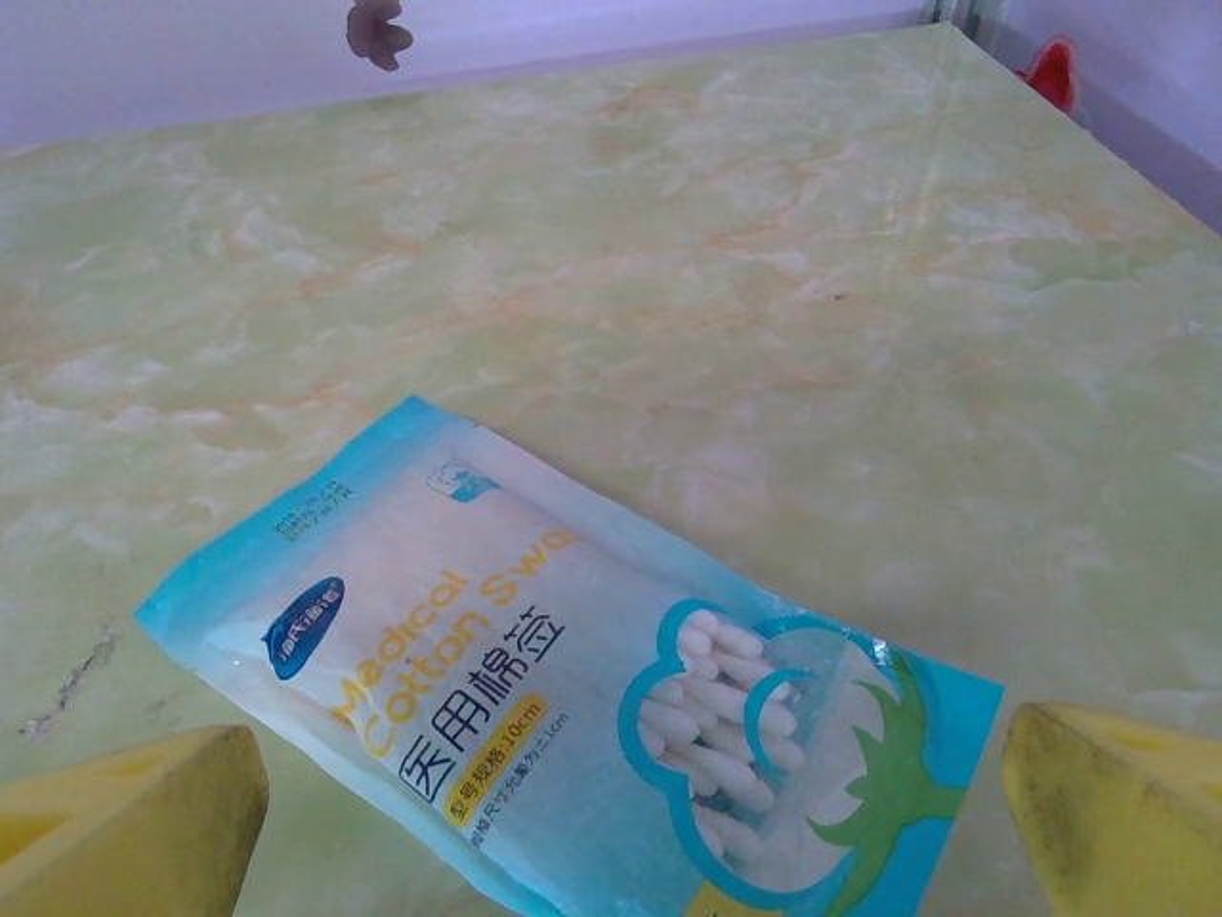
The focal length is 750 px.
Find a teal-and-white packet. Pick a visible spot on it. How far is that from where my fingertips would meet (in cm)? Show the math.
Where the fingertips would meet: pixel (630, 751), depth ≈ 9.3 cm
Teal-and-white packet: pixel (573, 707), depth ≈ 14.2 cm
Forward = object depth - fingertip depth = 14.2 - 9.3 = 4.9 cm
Right of the fingertips ≈ -1.0 cm
Down from the fingertips ≈ 1.1 cm
Total distance = sqrt(forward^2 + right^2 + down^2) = sqrt(4.9^2 + (-1.0)^2 + 1.1^2) = 5.1 cm
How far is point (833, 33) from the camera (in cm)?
42.1
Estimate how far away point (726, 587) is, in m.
0.16
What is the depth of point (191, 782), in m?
0.08
